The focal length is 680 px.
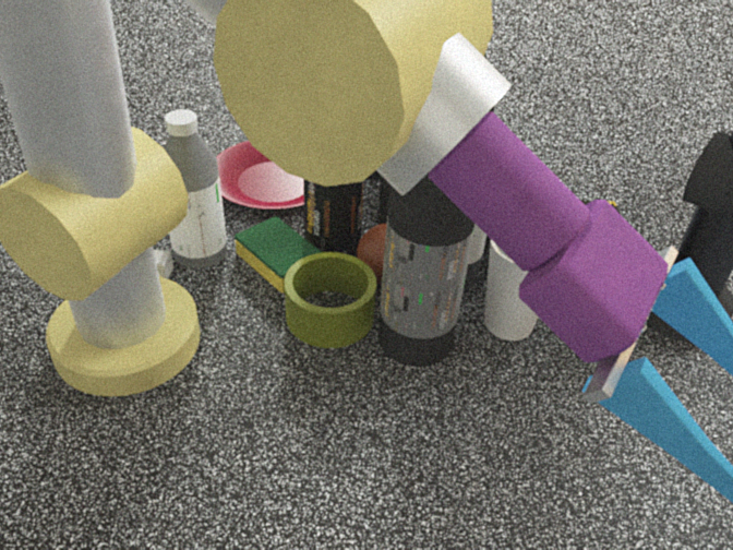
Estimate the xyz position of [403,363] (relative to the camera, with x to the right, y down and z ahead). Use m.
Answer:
(0.036, 0.087, 0.668)

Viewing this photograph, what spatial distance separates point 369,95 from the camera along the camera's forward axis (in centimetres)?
30.5

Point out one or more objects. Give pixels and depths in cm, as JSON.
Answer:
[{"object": "sponge", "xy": [273, 249], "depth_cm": 75.0}, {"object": "bottle", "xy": [204, 194], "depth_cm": 70.5}]

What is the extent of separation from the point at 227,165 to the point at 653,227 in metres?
0.551

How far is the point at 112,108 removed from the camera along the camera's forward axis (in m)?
0.489

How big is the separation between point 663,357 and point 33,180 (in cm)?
59.7

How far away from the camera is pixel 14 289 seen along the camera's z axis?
2.371 ft

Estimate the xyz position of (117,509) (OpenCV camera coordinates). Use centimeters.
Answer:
(-19.7, 18.5, 54.1)

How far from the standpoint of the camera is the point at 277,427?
0.606 metres

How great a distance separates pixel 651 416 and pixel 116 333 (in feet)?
1.474

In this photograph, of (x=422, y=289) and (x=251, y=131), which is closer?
(x=251, y=131)

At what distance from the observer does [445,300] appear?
24.18 inches

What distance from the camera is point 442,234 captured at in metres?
0.560

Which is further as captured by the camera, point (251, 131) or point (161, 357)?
point (161, 357)

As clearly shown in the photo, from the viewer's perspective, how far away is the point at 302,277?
27.99 inches

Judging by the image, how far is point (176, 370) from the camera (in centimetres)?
63.8

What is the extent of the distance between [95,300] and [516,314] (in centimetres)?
38.7

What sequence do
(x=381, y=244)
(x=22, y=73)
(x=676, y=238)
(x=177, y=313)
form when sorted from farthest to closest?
(x=676, y=238) → (x=381, y=244) → (x=177, y=313) → (x=22, y=73)
